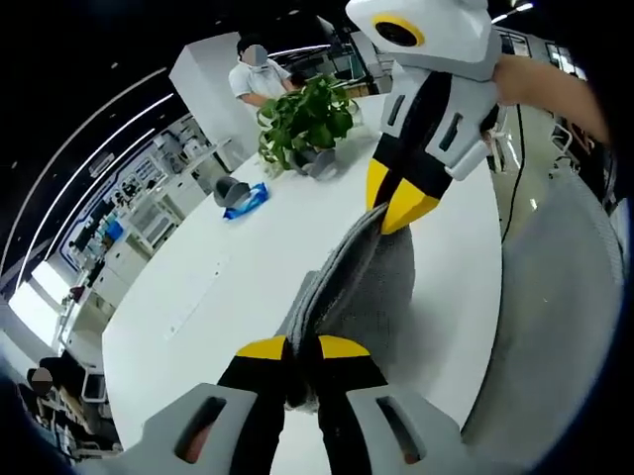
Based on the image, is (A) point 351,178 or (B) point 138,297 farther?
(B) point 138,297

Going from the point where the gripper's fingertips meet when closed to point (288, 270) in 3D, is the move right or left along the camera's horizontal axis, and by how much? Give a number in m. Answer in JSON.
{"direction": "left", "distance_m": 0.041}

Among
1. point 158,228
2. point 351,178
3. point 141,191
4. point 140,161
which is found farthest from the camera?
point 140,161

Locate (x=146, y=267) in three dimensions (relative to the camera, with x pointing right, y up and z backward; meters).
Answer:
(-0.796, -0.130, -0.784)

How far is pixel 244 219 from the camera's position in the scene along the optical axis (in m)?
0.65

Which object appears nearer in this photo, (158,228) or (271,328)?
(271,328)

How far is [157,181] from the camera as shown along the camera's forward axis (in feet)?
13.91

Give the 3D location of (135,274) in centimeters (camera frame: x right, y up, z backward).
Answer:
(-210.7, -40.6, -185.2)

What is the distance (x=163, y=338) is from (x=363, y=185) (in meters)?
0.67

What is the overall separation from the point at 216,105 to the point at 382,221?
11.202 feet

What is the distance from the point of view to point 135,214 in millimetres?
1854

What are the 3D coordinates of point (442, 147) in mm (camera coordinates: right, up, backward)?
(78, 55, -97)

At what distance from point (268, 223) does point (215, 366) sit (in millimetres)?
387

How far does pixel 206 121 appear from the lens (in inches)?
112.67

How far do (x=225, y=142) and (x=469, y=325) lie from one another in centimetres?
323.7

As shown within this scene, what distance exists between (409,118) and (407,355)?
0.866 ft

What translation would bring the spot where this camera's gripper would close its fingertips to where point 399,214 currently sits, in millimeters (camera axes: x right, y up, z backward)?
(61, 68, -5)

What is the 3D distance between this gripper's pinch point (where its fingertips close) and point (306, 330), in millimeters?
15

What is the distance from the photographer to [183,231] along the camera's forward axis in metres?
0.83

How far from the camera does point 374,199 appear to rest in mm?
149

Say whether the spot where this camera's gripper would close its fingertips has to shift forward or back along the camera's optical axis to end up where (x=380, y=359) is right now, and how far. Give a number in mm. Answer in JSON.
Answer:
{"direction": "forward", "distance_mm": 109}

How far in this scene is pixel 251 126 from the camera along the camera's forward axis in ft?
9.02

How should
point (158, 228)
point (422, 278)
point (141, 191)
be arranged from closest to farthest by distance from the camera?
point (422, 278) → point (158, 228) → point (141, 191)

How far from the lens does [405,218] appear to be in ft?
0.42

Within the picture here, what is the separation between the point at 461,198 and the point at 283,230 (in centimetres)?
42.3

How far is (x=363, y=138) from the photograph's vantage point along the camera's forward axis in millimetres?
740

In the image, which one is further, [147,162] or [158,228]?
[147,162]
